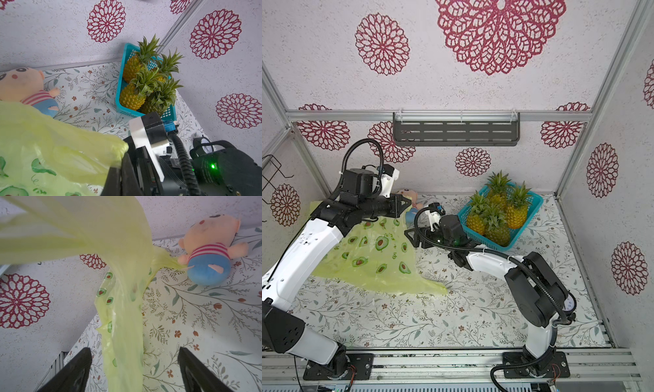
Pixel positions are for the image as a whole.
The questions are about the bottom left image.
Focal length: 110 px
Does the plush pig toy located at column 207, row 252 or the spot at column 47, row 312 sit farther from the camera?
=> the spot at column 47, row 312
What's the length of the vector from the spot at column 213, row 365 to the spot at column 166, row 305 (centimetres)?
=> about 16.3 centimetres
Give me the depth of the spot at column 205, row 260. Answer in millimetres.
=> about 229 millimetres
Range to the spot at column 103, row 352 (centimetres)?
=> about 38.2 centimetres
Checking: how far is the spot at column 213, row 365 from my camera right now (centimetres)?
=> about 19.6 centimetres
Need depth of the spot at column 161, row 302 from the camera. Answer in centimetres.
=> about 34.1 centimetres
